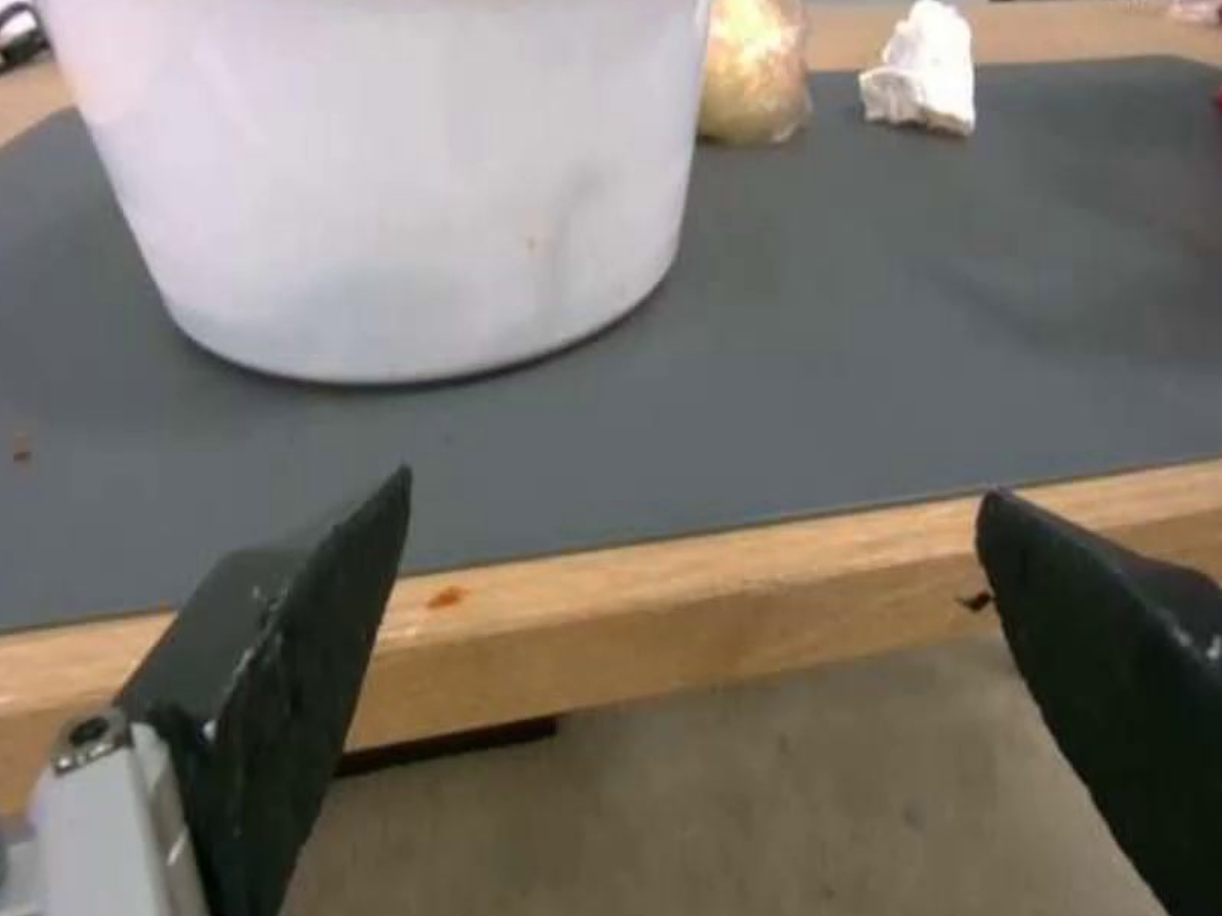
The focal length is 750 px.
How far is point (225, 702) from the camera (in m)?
0.079
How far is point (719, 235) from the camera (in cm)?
30.0
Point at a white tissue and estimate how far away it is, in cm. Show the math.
Pixel: (921, 81)
Opposite edges: (875, 66), (973, 66)
Span in pixels = 973 - 875 = 98 px
True span ~ 5.1 cm
Distance = focal length * true span / span in pixels = 750 * 5.1 / 98 = 39.0 cm
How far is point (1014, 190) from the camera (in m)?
0.341
